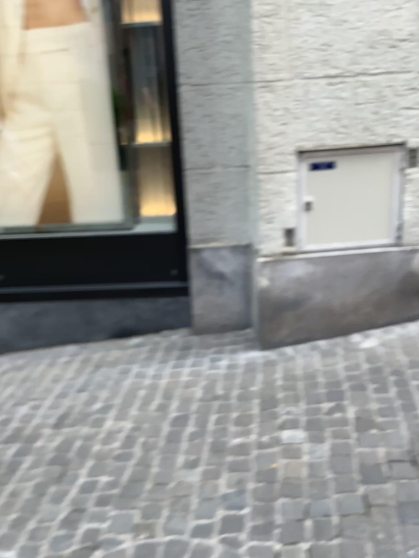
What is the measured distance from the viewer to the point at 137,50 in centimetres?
346

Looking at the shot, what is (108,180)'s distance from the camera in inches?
137

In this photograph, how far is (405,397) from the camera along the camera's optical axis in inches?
98.1

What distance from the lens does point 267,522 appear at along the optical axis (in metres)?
1.95

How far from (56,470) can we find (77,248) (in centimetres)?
154

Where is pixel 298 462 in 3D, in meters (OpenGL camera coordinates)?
(0.35, -0.72, -2.21)

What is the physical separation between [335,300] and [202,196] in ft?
3.14

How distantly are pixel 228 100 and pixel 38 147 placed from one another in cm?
123

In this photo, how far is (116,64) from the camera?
3360 mm

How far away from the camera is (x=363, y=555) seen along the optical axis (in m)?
1.75

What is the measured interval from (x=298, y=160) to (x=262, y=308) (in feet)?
2.71

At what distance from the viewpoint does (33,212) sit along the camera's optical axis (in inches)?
141

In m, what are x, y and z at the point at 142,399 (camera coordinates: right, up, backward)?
(-0.34, -0.62, -2.87)

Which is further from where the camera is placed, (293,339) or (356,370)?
(293,339)

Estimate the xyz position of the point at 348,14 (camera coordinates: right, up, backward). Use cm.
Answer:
(66, 127, -271)

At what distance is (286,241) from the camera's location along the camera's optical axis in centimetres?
301

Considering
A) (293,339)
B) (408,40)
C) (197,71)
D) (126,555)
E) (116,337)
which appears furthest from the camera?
(116,337)

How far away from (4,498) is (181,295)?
1.65 metres

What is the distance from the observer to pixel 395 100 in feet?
9.29

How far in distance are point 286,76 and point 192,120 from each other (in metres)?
0.58

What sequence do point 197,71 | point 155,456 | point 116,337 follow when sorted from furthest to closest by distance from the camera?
1. point 116,337
2. point 197,71
3. point 155,456

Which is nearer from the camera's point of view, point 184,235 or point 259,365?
point 259,365

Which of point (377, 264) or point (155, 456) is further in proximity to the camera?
point (377, 264)
